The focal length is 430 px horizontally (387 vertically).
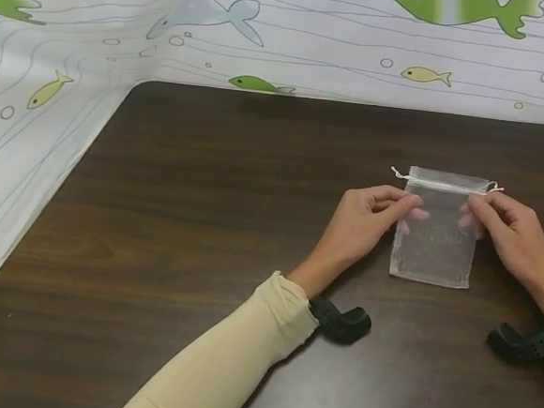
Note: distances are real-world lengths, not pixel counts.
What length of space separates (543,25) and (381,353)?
0.456 metres

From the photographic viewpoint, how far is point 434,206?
0.499 meters

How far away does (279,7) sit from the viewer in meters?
0.544

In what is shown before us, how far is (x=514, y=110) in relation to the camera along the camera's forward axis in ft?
1.860

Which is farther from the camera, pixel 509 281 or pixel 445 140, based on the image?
pixel 445 140

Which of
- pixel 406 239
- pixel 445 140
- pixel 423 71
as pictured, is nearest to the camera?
pixel 406 239

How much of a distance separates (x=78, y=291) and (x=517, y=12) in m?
0.601

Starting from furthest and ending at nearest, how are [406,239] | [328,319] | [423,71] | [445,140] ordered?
[445,140] → [423,71] → [406,239] → [328,319]

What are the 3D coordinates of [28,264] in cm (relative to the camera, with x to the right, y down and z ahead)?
(-26.3, 7.2, 55.1)

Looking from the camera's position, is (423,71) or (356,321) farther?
(423,71)

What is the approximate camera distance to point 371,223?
1.555 feet

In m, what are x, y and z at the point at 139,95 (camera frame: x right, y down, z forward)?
(-0.205, -0.191, 0.726)

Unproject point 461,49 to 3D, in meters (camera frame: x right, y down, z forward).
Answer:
(0.242, -0.221, 0.512)

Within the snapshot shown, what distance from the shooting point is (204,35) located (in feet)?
2.053

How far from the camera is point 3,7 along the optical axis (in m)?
0.499

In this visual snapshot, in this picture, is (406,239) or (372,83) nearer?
(406,239)

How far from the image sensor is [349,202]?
1.582 feet

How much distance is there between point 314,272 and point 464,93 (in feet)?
1.179

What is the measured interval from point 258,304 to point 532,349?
0.275 metres

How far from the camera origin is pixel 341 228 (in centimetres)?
46.5

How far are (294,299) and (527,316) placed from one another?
260mm

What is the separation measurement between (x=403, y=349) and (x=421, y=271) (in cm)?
9.3

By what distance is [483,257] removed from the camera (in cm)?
48.8
